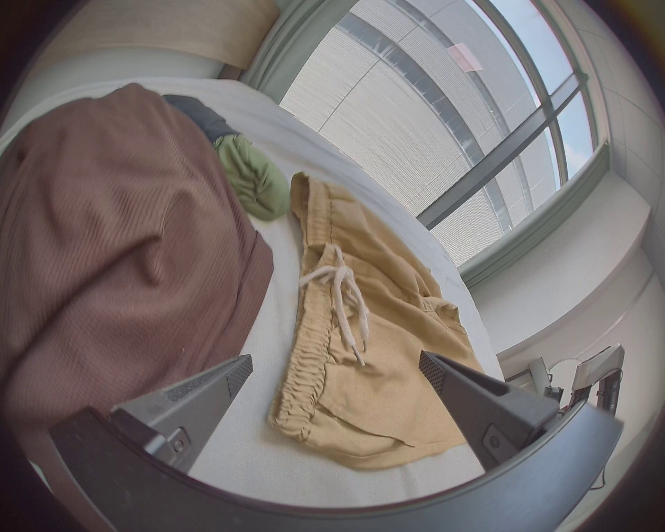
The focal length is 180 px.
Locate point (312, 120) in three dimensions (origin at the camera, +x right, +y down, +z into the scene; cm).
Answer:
(-11.9, -88.5, 90.5)

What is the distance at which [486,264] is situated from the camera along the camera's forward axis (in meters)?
1.458

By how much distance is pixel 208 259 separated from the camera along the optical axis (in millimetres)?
101

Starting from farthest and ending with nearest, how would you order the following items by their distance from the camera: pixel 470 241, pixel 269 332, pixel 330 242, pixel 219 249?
pixel 470 241, pixel 330 242, pixel 269 332, pixel 219 249

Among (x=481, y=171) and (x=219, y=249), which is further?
(x=481, y=171)

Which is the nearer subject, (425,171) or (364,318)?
(364,318)

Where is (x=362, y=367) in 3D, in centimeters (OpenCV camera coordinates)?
(2.9, 9.7, 15.7)

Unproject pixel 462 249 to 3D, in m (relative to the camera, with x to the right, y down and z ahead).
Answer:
(1.263, -0.160, 1.500)

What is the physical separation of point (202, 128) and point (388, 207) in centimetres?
69.9

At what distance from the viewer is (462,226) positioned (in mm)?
1340

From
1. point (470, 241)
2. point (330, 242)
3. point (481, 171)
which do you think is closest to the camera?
point (330, 242)

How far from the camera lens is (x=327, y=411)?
11.1 cm

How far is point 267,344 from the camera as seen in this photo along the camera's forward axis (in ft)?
0.420

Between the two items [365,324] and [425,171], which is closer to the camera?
[365,324]

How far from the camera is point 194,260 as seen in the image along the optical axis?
9.1 cm

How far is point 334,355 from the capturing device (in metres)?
0.143

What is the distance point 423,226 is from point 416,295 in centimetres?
123.9

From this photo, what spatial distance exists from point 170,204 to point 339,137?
1.196 m

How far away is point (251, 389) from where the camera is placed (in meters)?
0.101

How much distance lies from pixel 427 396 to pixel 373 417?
128 mm

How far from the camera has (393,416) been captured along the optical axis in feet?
0.473

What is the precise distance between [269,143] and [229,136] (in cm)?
19.1

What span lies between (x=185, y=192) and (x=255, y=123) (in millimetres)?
414
